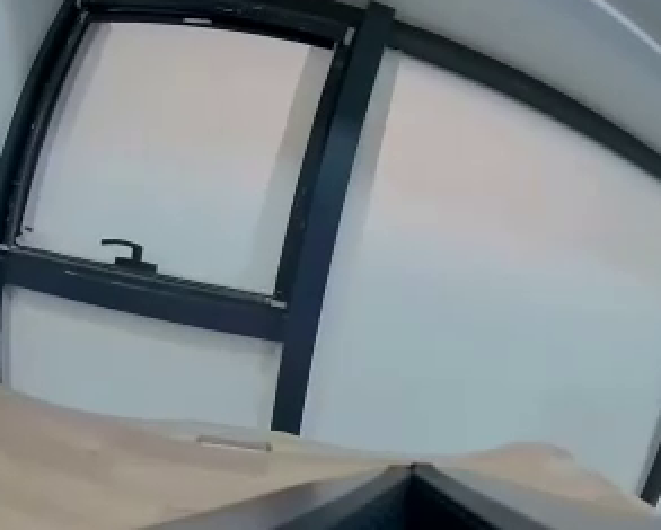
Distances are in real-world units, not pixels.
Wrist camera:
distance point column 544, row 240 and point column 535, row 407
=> 52.0cm
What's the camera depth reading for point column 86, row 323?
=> 73.6cm
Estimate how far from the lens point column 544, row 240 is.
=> 86.2cm
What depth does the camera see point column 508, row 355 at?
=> 85.5cm
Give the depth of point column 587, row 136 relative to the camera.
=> 86.6cm
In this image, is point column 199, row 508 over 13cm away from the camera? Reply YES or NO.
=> YES
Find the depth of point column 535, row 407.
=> 86.3cm
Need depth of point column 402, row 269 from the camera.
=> 83.2cm
